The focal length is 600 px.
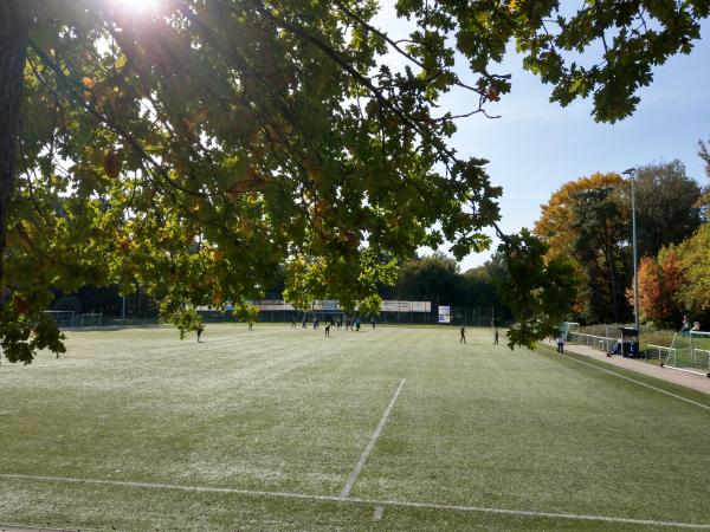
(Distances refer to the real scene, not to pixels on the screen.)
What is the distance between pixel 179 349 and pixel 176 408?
19155 millimetres

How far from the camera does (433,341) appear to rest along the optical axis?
49.7 metres

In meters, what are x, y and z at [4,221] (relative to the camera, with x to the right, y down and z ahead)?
(-2.54, -0.32, 4.38)

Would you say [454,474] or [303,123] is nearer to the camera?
[303,123]

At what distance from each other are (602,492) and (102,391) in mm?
15238

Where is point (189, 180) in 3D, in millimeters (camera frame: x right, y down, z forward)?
(-1817, -944, 6652)

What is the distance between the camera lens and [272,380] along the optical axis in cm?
2300

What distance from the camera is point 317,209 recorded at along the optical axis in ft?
22.7

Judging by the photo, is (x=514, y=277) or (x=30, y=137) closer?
(x=514, y=277)

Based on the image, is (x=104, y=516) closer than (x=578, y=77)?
No

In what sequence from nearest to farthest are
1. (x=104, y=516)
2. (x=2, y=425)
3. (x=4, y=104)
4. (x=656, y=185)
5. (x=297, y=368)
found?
(x=4, y=104) < (x=104, y=516) < (x=2, y=425) < (x=297, y=368) < (x=656, y=185)

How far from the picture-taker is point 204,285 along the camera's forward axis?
8.62 m

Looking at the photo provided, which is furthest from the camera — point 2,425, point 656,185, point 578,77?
point 656,185

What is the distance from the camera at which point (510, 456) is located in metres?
12.5

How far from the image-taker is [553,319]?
4758 millimetres

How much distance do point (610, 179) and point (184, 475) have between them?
71.9 m

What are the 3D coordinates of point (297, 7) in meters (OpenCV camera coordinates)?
(-0.63, -2.83, 6.61)

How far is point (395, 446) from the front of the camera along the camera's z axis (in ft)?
43.0

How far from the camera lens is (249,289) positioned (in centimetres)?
704

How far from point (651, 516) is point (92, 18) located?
9.97m

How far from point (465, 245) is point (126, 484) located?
760 centimetres

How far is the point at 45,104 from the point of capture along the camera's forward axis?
6559mm

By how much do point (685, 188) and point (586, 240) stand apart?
10.9m
